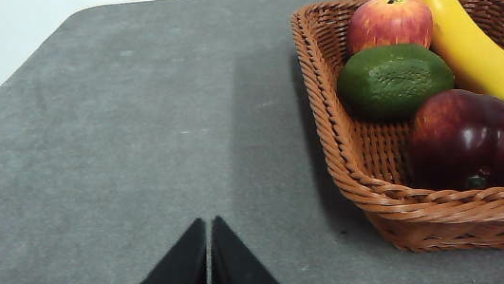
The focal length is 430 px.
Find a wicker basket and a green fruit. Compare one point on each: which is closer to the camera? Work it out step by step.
Wicker basket: pixel (416, 218), depth ≈ 19.6 cm
Green fruit: pixel (384, 83), depth ≈ 30.8 cm
Comparison: 19.6 < 30.8
Answer: wicker basket
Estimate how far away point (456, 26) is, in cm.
35.9
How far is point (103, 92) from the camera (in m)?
0.452
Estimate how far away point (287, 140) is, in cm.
34.8
